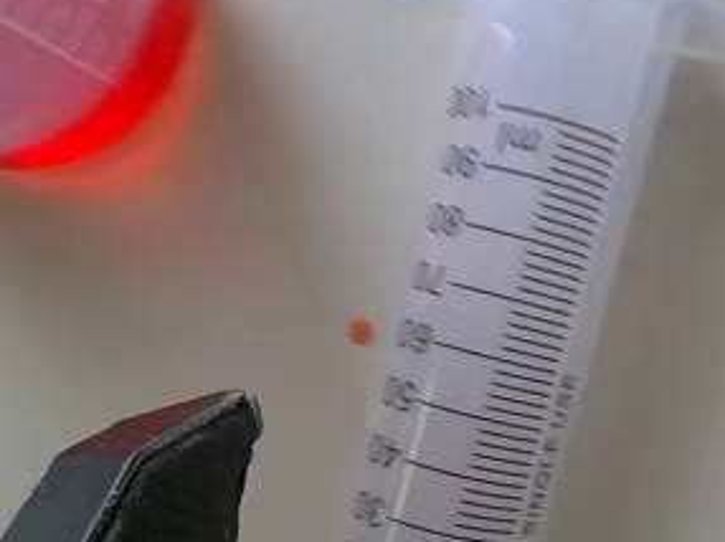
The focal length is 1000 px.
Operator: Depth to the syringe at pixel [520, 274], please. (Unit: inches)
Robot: 6.4 in
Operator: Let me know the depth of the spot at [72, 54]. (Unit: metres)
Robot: 0.175 m
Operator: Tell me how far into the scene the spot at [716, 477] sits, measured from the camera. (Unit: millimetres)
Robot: 174 mm
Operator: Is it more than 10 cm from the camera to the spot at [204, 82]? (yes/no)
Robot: Yes
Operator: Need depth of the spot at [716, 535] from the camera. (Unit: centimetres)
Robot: 17.3 cm
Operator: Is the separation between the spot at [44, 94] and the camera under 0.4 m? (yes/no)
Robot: Yes
